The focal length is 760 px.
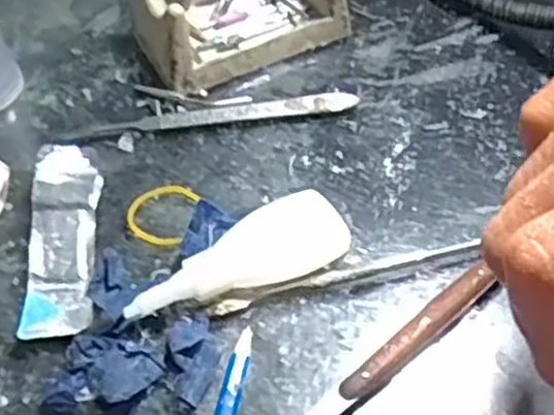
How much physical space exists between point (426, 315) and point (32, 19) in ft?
0.887

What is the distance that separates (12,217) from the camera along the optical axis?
12.94 inches

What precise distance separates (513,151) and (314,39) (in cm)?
11.5

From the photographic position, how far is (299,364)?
28.1 centimetres

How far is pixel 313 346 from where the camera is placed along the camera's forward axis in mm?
285

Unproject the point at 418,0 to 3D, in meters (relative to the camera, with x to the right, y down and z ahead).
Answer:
(0.077, -0.113, 0.410)

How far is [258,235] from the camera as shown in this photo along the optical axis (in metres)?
0.300

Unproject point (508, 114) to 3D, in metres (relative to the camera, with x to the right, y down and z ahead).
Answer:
(0.110, -0.044, 0.357)

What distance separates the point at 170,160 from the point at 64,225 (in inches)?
2.25

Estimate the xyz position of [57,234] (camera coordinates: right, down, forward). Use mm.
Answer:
(-89, 11, 313)

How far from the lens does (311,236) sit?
30.2 centimetres

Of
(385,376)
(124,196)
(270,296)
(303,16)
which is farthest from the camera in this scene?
(303,16)

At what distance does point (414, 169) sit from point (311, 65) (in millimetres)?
84

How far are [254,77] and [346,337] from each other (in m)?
0.151

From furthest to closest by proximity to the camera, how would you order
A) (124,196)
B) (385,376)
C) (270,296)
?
(124,196) → (270,296) → (385,376)

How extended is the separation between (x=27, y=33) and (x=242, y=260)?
0.652 feet

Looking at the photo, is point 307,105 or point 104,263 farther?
point 307,105

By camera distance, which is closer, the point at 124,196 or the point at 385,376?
the point at 385,376

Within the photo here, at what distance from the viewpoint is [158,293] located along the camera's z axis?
0.936ft

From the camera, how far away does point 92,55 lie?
0.393 meters

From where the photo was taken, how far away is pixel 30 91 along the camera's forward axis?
1.244ft

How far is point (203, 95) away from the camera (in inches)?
14.56
